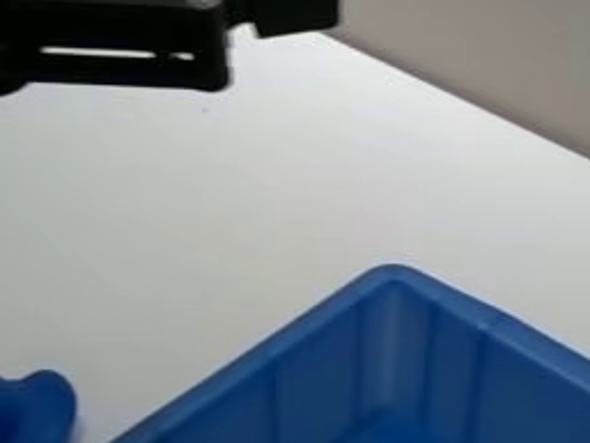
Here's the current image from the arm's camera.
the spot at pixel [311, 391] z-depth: 334 mm
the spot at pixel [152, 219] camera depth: 506 mm
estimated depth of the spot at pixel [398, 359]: 359 mm
